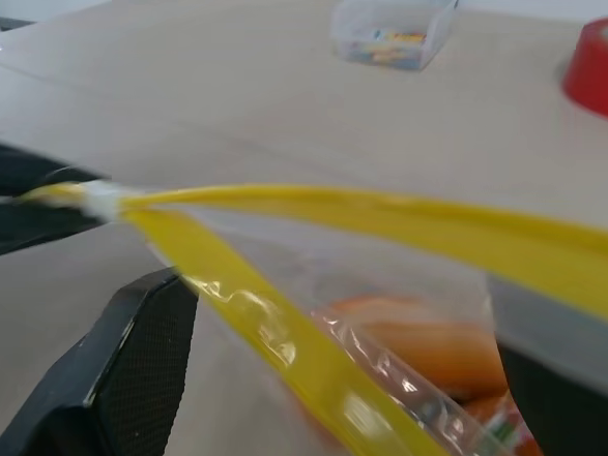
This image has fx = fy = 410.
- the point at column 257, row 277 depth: 8.8 centimeters
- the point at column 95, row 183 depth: 11.1 centimeters
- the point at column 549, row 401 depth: 7.4 centimeters
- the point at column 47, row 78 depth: 43.2 centimeters
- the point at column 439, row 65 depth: 38.1 centimeters
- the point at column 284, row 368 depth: 8.2 centimeters
